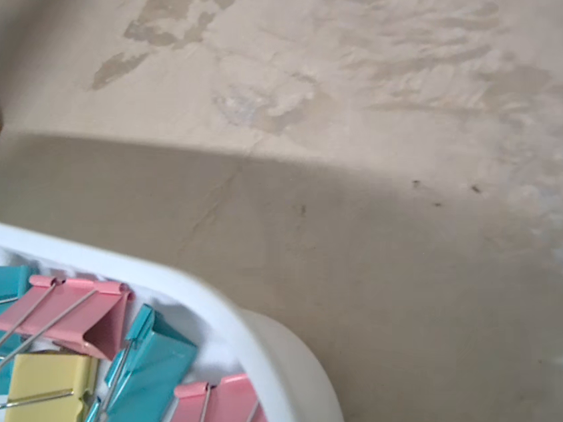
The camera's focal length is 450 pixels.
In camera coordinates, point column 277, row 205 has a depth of 17.4 cm.
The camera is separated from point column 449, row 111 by 15.6 cm.
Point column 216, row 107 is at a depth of 19.7 cm.
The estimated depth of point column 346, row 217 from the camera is 16.2 cm.
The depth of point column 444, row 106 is 15.7 cm.
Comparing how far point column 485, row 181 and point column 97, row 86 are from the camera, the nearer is point column 485, row 181.
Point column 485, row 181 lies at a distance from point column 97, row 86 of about 18.6 cm.
